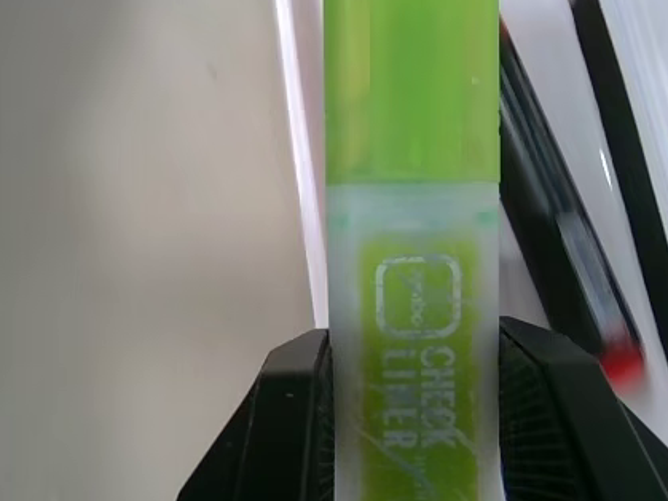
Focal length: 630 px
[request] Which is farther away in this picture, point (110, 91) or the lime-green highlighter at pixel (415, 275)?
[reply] point (110, 91)
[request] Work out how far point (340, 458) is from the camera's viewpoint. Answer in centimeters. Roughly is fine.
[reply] 9
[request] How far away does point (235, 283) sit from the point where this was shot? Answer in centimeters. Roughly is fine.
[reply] 17
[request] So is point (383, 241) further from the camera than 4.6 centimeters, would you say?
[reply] yes
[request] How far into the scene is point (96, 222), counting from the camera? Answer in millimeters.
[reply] 182
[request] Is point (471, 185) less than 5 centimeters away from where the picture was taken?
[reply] no
